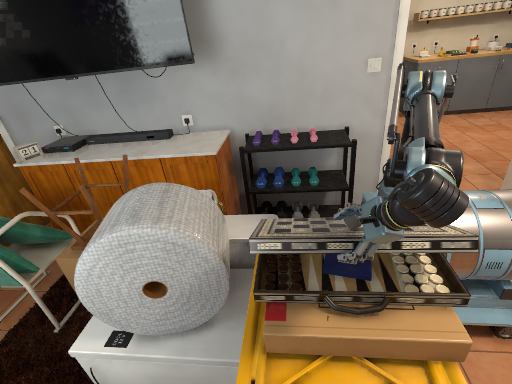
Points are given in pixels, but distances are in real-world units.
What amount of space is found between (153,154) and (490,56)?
4898 mm

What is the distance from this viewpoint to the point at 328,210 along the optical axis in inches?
90.57

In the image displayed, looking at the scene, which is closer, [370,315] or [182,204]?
[370,315]

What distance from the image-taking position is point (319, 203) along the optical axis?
2.407 meters

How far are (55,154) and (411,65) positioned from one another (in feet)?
16.093

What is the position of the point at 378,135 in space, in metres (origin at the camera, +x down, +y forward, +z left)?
(-0.420, 2.060, -0.911)

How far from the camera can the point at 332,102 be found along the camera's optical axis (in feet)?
6.499

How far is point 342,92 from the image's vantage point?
76.39 inches

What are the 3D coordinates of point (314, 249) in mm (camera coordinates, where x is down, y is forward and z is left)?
(139, 670, -141)

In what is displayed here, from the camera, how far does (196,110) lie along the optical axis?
83.50 inches

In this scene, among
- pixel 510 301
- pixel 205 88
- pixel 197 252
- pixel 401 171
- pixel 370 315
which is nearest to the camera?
pixel 401 171

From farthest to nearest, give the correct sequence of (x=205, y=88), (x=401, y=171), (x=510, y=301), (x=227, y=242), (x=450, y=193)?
(x=205, y=88), (x=510, y=301), (x=227, y=242), (x=401, y=171), (x=450, y=193)

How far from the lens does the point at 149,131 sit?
2.162m

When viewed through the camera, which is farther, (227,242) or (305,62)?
(305,62)

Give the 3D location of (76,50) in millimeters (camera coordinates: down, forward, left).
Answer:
(-833, 1630, 1056)

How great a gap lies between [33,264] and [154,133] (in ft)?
3.685

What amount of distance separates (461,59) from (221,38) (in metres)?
4.011

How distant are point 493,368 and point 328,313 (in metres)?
1.193

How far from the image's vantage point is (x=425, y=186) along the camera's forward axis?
1.415 ft

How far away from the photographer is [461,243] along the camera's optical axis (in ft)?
2.035

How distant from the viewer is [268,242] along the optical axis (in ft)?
2.247

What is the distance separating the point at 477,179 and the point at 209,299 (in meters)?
2.918

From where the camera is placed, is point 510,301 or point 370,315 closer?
point 370,315
